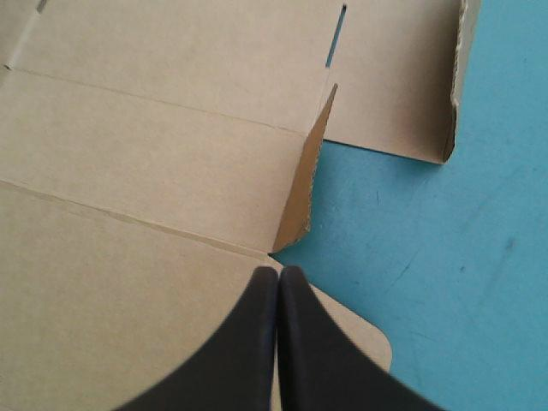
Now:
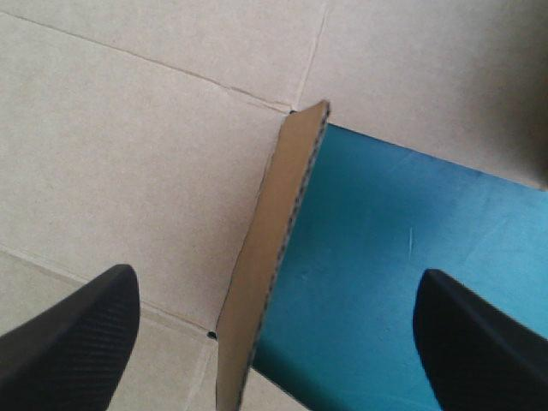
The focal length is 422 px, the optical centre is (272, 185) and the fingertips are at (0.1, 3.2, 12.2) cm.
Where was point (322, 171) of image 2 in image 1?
[325, 165]
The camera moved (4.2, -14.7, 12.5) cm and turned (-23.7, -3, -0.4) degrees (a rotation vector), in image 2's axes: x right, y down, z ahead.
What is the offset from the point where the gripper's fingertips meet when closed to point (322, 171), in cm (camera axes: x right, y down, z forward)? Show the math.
In image 1: (325, 165)
Lens distortion: small
With the camera's turn undone = (325, 165) rotated by (23.7, 3, 0.4) degrees = (356, -25)
Disparity in y = -25 - 171 = -196 px
Pixels from centre = -25 - 185 = -210 px
Depth = (focal length · move down - pixels from centre · move ahead) / disparity = (422 · (-14.7) - (-210) · 12.5) / (-196) = (-6203.4 - (-2625)) / (-196) = -3578.4 / (-196) = 18.3 cm
Right of the camera = (x - centre x) · depth / focal length = (322 - 272) · 18.3 / 422 = 2.2 cm
Down from the camera = (y - centre y) · depth / focal length = (171 - 185) · 18.3 / 422 = -0.6 cm
From the fingertips = (right, down, depth) - fingertips = (2.2, -0.6, 18.3) - (0.1, 3.2, 12.2) = (2.1, -3.8, 6.1) cm
Would closing now pinch that exact spot? no
